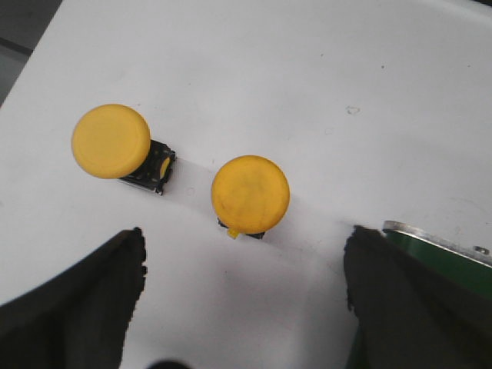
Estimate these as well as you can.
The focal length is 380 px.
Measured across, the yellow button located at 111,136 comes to 4cm.
